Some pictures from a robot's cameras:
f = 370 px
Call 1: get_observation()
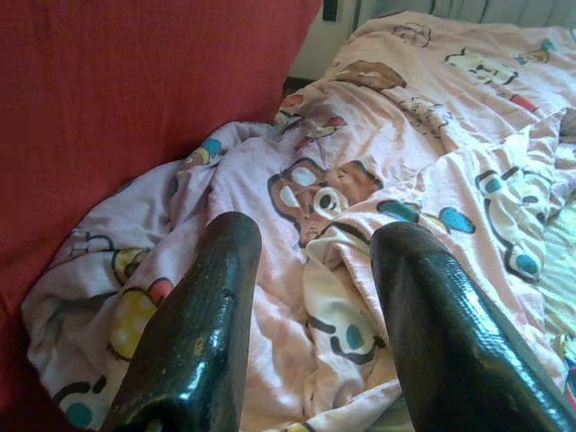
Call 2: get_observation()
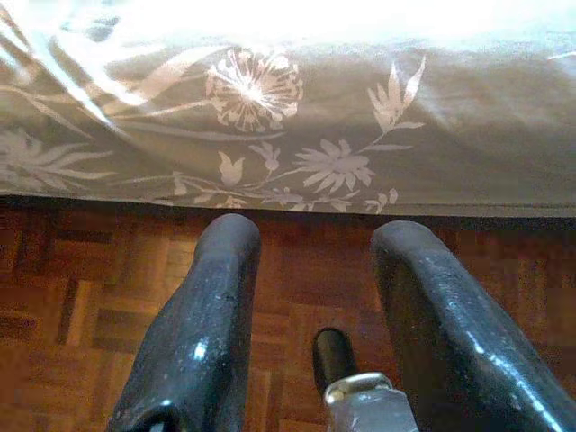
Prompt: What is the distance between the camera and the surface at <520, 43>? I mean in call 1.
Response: 1044 millimetres

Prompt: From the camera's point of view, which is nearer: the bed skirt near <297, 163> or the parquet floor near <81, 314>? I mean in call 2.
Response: The bed skirt

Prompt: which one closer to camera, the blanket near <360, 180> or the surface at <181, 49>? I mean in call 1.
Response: The surface at <181, 49>

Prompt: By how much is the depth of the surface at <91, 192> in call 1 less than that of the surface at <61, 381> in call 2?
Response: 309 millimetres

